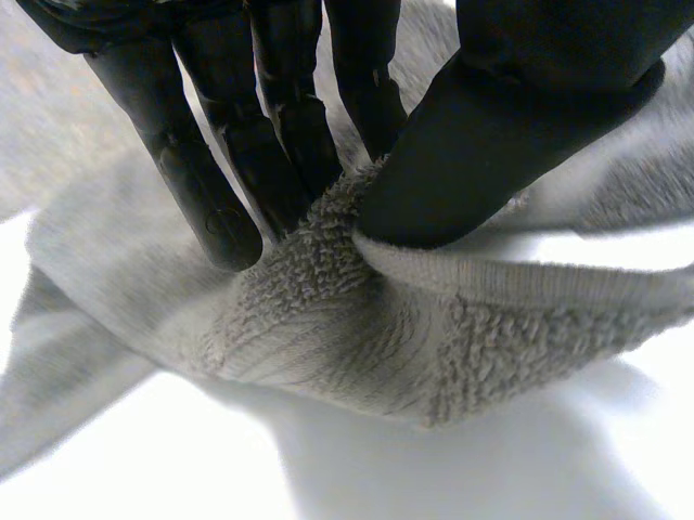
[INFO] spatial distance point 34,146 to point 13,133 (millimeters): 28
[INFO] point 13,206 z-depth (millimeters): 647
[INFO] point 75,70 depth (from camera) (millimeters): 601
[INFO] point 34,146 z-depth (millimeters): 623
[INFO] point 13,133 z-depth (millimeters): 608
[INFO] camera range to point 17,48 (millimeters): 568
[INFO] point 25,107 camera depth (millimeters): 600
